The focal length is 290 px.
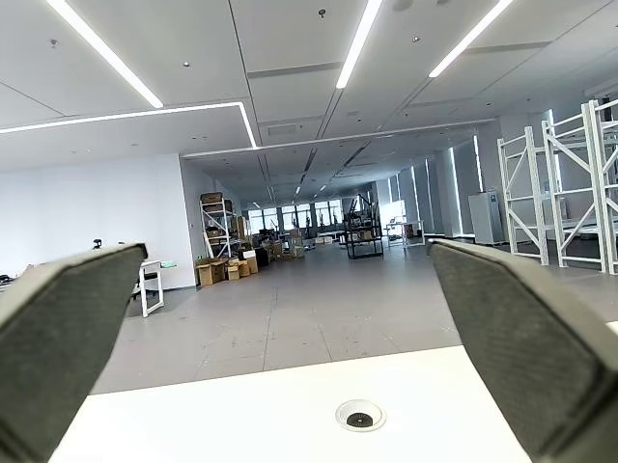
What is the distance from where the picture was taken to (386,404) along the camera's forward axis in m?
0.38

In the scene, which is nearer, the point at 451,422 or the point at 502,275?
the point at 502,275

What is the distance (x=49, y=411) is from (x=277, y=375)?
0.45m

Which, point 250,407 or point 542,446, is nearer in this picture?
point 542,446

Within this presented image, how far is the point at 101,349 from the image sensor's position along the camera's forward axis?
7.1 cm

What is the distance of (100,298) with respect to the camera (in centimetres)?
7.1

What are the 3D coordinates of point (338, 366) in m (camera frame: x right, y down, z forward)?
(0.052, 0.202, 0.485)

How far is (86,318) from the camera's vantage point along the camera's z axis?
2.57 inches

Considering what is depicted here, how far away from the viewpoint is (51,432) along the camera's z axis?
2.16 inches

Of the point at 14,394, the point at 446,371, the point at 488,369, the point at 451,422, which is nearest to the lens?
the point at 14,394

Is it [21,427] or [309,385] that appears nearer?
[21,427]

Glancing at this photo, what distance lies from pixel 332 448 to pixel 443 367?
0.789 ft

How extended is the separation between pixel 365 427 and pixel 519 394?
0.33 m

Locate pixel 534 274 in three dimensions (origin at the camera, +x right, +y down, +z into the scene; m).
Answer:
(0.045, 0.006, 0.058)

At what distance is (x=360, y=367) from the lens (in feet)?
1.57

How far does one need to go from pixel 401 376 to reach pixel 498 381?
425 millimetres

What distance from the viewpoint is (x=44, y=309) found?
0.179 feet

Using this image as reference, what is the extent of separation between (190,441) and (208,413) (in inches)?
2.00

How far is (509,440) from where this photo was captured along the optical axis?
0.30m

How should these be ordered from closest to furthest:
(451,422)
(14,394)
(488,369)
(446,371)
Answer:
(14,394) → (488,369) → (451,422) → (446,371)

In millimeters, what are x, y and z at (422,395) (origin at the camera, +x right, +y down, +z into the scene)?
(154, 203, 392)

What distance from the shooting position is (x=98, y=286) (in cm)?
7.0
